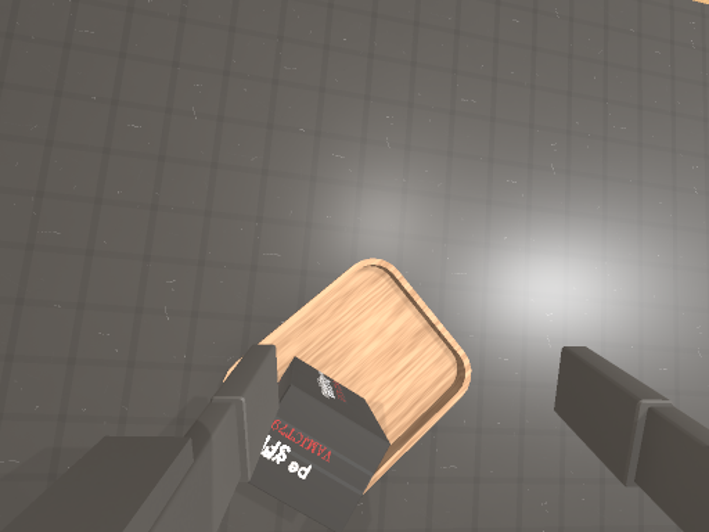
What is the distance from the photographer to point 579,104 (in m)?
0.32

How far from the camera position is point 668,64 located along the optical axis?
0.34m

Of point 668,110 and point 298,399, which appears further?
point 668,110

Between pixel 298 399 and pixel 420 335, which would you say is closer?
pixel 298 399

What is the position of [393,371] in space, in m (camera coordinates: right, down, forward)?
(0.032, 0.087, 0.268)

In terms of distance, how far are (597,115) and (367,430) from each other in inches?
14.24

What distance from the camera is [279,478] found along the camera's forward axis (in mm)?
172

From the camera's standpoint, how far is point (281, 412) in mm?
175

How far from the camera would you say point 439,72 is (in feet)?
0.99

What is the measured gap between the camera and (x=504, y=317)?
290 mm

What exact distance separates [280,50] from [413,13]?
12.9cm

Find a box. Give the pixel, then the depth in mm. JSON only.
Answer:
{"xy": [319, 446], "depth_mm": 176}

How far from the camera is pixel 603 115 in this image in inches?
12.77

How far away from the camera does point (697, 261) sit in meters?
0.33

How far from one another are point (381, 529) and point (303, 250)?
0.755 ft

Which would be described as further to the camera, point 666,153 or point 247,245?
point 666,153

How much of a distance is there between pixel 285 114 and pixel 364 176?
8.4 cm

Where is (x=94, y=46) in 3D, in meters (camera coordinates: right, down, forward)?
(-0.204, -0.173, 0.259)

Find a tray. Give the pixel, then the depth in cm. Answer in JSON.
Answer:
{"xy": [378, 351], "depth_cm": 26.8}
